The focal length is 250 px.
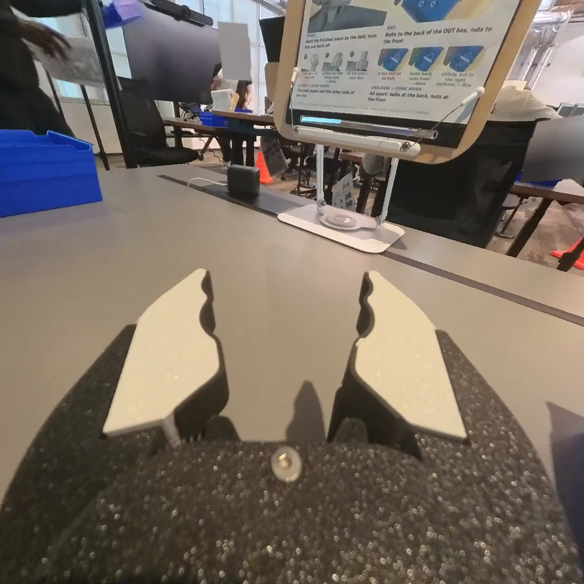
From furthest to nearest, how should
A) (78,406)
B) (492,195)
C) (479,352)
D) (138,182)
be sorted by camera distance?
(492,195), (138,182), (479,352), (78,406)

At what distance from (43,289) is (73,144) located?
395 millimetres

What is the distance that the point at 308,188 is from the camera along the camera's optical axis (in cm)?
371.4

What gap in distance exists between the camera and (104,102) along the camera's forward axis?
4011 mm

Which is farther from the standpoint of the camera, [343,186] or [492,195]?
[343,186]

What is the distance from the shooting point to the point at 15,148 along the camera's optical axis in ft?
1.23

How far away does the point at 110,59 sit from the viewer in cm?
101.5

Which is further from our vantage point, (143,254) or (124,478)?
(143,254)

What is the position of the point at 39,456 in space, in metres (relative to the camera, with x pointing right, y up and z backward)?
(-0.052, -0.034, -0.053)

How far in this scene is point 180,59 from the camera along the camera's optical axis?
138.87 inches

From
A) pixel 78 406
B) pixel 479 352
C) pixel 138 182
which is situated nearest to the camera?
pixel 78 406

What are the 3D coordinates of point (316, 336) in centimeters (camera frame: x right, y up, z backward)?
(2.4, -4.5, -25.5)

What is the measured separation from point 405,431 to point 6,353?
0.985 feet

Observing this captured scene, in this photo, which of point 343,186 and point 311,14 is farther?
point 343,186

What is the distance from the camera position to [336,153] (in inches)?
72.17

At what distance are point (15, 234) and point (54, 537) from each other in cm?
50.2

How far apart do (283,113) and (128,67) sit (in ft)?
18.21

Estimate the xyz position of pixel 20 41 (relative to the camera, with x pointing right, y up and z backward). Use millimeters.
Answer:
(-1018, 941, -919)

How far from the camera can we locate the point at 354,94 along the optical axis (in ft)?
1.23

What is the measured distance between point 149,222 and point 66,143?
285 millimetres

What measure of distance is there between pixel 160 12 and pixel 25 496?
5.04m

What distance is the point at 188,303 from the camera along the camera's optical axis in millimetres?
97

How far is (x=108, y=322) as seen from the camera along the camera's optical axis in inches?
9.59
